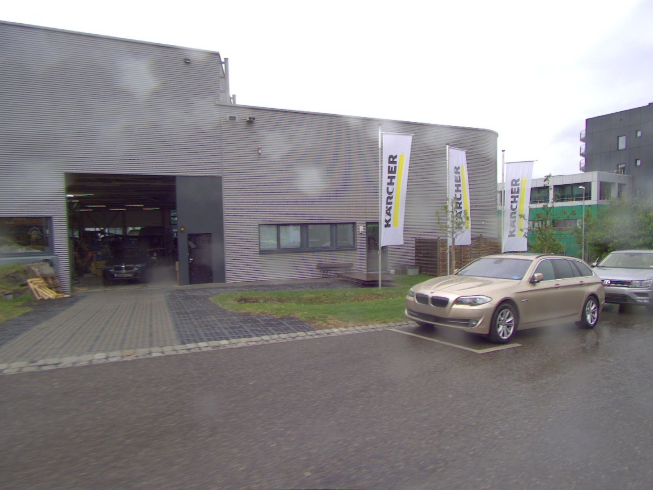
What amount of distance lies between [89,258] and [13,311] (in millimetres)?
14316

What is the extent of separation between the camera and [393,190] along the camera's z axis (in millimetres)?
15125

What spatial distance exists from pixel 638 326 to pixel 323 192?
13.1 metres

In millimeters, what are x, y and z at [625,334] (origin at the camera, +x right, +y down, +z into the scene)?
(7620, 2200, 10331)

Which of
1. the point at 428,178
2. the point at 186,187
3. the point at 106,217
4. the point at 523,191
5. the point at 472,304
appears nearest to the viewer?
the point at 472,304

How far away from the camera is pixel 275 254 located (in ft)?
61.1

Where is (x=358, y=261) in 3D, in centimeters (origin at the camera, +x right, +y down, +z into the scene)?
(163, 83, 2042)

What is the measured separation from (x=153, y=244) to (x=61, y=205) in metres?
12.1

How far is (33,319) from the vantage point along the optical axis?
766 centimetres

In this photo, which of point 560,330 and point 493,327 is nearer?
point 493,327

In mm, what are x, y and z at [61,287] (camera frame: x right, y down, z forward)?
(-9949, 1540, 14963)

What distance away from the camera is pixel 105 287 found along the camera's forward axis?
15884 mm

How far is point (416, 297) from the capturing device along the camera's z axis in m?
7.03

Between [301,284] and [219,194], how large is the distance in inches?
233

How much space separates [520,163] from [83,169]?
63.1 ft

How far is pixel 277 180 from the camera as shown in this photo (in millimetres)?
18563

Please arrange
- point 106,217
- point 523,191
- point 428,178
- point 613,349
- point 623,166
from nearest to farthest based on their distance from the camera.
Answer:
point 613,349 < point 523,191 < point 428,178 < point 106,217 < point 623,166

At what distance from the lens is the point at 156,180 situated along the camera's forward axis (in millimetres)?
19666

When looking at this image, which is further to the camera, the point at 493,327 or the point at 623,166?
the point at 623,166

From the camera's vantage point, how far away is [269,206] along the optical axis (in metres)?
18.5

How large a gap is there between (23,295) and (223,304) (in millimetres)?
7717

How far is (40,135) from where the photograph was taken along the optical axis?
584 inches

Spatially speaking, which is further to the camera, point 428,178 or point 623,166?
point 623,166
